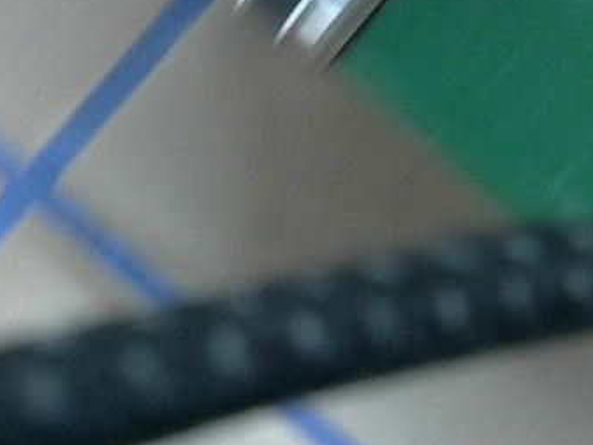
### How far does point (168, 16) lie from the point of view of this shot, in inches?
11 in or so.

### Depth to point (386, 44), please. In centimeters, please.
The camera is 20 cm from point (386, 44).

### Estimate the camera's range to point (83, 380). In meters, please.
That's 0.19 m.

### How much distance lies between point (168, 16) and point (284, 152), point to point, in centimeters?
About 6 cm, straight-line.

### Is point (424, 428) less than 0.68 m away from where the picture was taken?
yes

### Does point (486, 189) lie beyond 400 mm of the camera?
no

